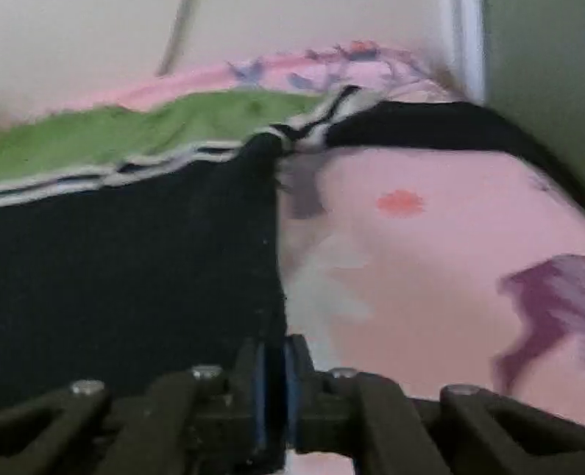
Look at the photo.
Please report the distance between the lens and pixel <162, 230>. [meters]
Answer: 0.378 meters
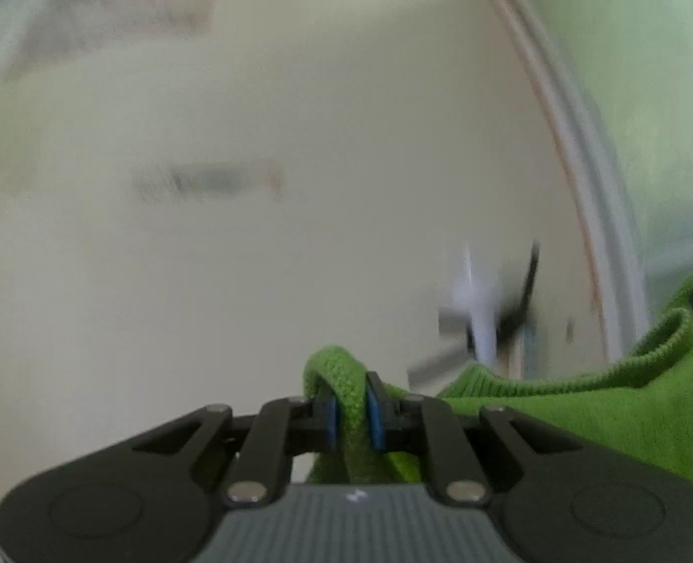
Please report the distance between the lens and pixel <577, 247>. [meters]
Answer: 0.638 meters
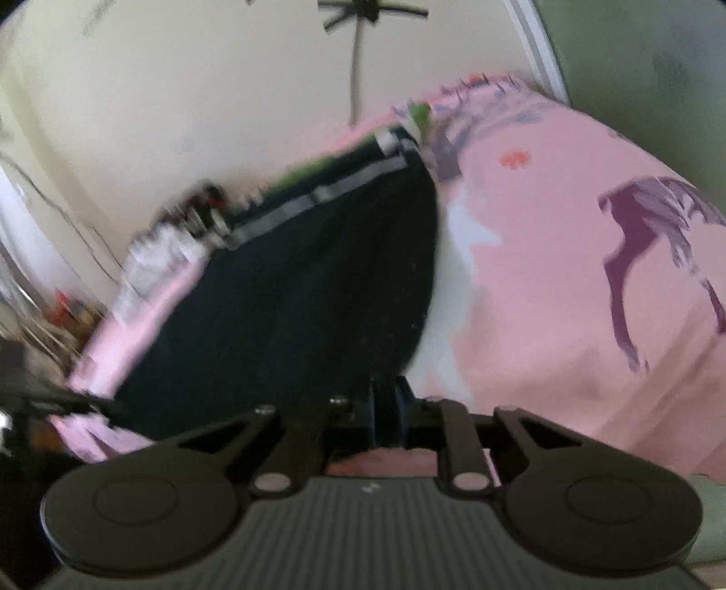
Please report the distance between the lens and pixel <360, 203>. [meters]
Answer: 0.336 meters
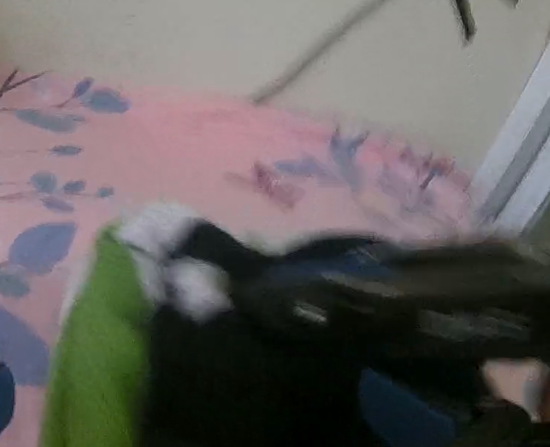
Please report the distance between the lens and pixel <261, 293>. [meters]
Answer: 0.162 meters
